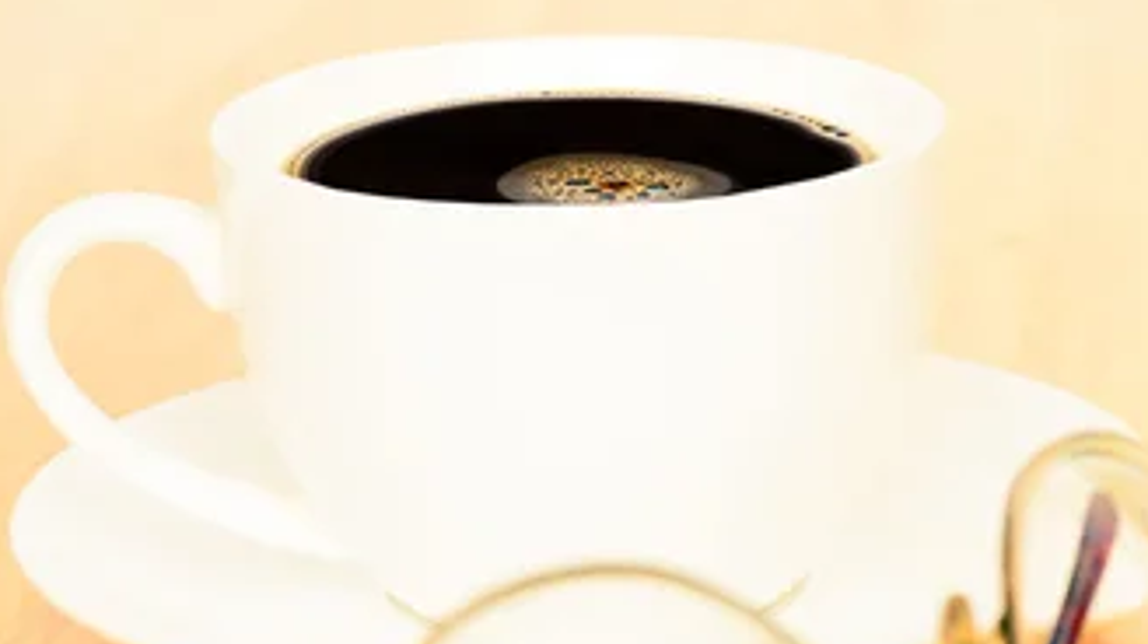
Along the viewing direction, how far away is the white saucer seen at (358, 631)? Answer in centimetres. A rough figure will do. Answer in a sentence.

The camera is separated from the white saucer seen at (358, 631) by 55 cm.

What is the distance between the camera and the white coffee cup seen at (533, 330)? Answer in centimetres. A rough figure will do. Answer in a sentence.

Relative to the camera, the white coffee cup seen at (533, 330) sits at a depth of 52 cm.

Measure the straight-line distance from the white saucer seen at (358, 631) to the white coffee cup seen at (533, 330). Answer in centimetres. A rough figure will do. Answer in a sentence.

The actual distance between the white saucer seen at (358, 631) and the white coffee cup seen at (533, 330) is close to 5 cm.

Does the gap between the lens and the surface at (1079, 572) exceed 20 cm?

yes

Distance, the surface at (173, 495) to the surface at (1079, 572)? Answer in centimetres. A rough figure will do. Answer in a sentence.

From the surface at (173, 495) to the surface at (1079, 572) it is 13 cm.

what's the real distance the surface at (684, 327) to the surface at (313, 306)
Answer in centimetres. A rough figure will do. Answer in a sentence.

The surface at (313, 306) lies at a distance from the surface at (684, 327) of about 5 cm.

How far is the surface at (313, 306) from where the picture was taken? Answer in centimetres. A rough figure will do. Answer in a sentence.

The surface at (313, 306) sits 53 cm from the camera.

Tell me how far into the scene the surface at (684, 327) sits, measured from the camera. Answer in centimetres. A rough figure will do. Answer in a sentence.

The surface at (684, 327) lies at roughly 53 cm from the camera.

